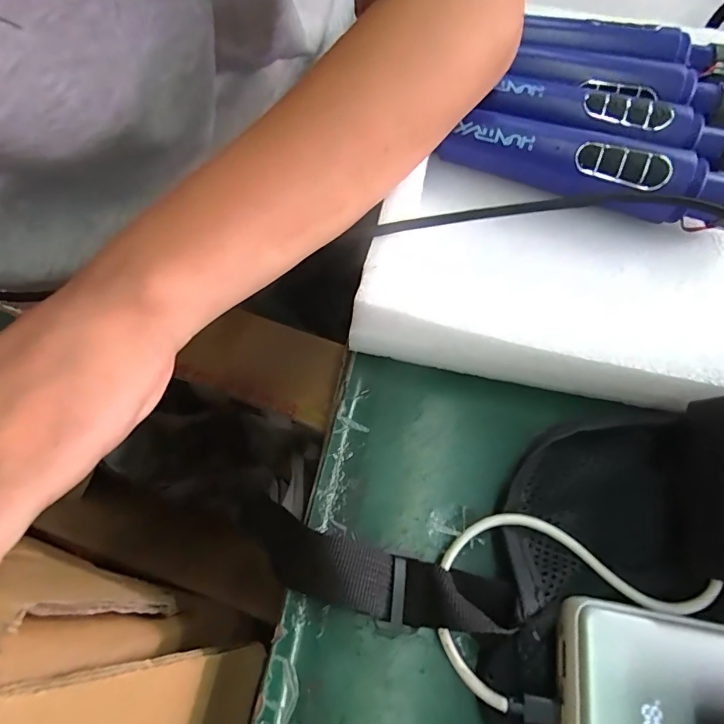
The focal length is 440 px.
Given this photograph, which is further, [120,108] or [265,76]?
[265,76]

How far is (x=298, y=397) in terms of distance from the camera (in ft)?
1.21

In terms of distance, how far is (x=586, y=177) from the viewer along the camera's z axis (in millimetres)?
245

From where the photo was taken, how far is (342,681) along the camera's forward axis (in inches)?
7.37

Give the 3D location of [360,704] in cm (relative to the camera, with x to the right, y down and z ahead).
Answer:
(0.0, 14.2, 18.4)

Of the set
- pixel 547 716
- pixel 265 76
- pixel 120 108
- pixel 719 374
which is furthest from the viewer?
pixel 265 76

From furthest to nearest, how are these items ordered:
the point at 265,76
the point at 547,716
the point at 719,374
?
1. the point at 265,76
2. the point at 719,374
3. the point at 547,716

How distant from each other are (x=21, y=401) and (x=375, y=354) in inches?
6.12

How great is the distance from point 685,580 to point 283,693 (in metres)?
0.18

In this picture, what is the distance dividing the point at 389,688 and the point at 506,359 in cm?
15.5

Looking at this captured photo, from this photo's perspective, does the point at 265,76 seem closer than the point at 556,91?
No

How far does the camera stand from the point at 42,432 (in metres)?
0.14

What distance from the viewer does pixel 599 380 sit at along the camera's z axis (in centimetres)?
21.8

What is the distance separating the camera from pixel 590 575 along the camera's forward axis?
7.69 inches

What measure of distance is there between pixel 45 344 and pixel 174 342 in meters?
0.04

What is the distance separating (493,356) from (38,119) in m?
0.23

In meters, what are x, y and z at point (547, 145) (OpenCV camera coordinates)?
(0.108, -0.125, 0.253)

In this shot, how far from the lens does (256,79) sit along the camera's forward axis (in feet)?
1.33

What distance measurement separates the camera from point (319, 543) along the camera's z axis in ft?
0.63

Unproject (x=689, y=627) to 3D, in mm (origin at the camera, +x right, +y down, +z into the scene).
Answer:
(131, 106, 173)

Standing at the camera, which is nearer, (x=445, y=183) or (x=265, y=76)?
(x=445, y=183)

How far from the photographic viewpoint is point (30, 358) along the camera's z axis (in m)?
0.15

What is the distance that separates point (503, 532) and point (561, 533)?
28 millimetres
